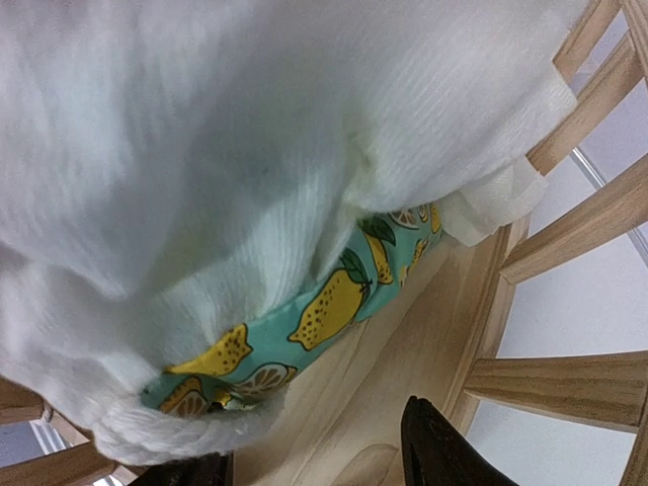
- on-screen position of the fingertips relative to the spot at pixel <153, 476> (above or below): above
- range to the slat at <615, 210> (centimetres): 11.4
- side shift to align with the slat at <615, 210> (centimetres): right 13.1
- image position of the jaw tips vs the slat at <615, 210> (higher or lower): lower
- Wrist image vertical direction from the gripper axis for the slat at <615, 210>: up
